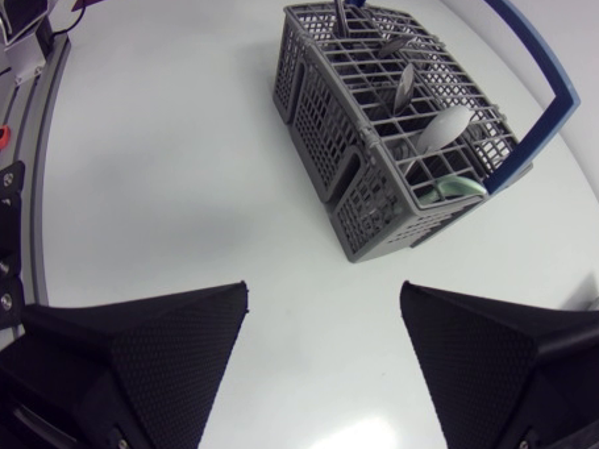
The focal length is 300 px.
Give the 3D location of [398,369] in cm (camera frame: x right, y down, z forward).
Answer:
(8.4, 12.9, 23.1)

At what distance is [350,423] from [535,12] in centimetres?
81.2

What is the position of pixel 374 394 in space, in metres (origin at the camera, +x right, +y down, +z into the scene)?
(0.060, 0.146, 0.221)

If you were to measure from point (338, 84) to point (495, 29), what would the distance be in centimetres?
66.5

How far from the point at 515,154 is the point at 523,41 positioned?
70 millimetres

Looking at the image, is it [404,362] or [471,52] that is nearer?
[404,362]

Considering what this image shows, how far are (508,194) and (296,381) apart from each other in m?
0.353

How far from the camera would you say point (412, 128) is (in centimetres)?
18.4

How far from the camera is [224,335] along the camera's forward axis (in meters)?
0.092

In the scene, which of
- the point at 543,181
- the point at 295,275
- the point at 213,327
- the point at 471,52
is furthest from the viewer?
the point at 471,52

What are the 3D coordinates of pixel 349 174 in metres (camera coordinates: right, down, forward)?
(0.038, -0.038, 0.225)

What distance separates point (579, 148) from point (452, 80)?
20.00 inches

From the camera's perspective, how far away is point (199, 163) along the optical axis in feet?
0.913

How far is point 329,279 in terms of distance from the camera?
0.255m

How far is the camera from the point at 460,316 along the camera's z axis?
6.6cm

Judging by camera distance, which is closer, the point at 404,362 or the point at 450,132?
the point at 450,132

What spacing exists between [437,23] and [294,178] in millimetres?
563

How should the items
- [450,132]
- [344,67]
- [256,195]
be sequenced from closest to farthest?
1. [450,132]
2. [344,67]
3. [256,195]

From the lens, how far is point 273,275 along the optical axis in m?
0.249

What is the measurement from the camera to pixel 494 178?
6.37 inches

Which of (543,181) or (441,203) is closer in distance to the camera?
(441,203)

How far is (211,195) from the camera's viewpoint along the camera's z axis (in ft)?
0.879

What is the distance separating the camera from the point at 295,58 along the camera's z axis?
23.7cm
